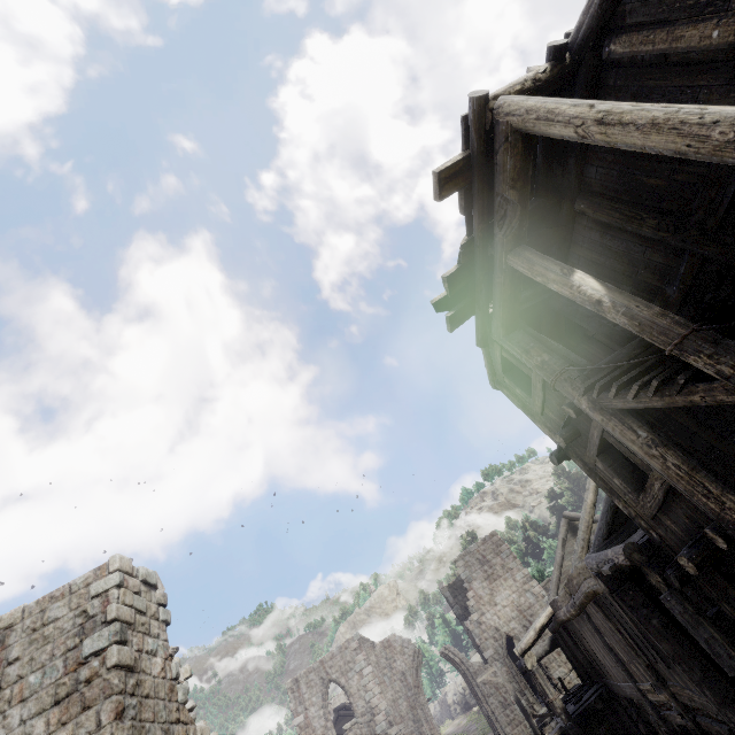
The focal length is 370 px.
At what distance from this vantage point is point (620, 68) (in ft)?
18.5

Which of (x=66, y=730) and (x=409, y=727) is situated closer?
(x=66, y=730)

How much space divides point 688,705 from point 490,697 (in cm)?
1974

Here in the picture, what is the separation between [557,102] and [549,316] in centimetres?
619

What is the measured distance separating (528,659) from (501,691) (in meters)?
11.6

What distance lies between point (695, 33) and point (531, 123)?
2.20 meters

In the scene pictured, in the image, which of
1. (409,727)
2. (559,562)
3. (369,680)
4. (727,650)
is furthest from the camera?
(369,680)

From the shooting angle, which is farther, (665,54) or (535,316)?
(535,316)

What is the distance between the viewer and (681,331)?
14.9ft

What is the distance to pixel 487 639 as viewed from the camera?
83.5 feet

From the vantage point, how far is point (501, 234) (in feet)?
21.4

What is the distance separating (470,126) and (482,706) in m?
31.4

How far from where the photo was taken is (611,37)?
550 centimetres

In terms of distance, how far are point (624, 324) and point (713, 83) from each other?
3.28 m

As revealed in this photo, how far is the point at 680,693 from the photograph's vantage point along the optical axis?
858cm

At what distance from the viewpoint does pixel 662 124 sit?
11.9 feet

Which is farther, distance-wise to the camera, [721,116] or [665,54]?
[665,54]

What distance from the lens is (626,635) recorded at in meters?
9.76

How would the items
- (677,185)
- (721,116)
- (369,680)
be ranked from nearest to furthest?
(721,116) < (677,185) < (369,680)

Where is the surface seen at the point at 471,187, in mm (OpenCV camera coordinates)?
(1785, -3087, 6312)

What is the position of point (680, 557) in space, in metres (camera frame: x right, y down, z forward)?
(5.19, 3.15, 6.09)

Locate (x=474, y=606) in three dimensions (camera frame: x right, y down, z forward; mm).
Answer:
(7839, 17480, 26828)

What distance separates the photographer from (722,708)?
712cm
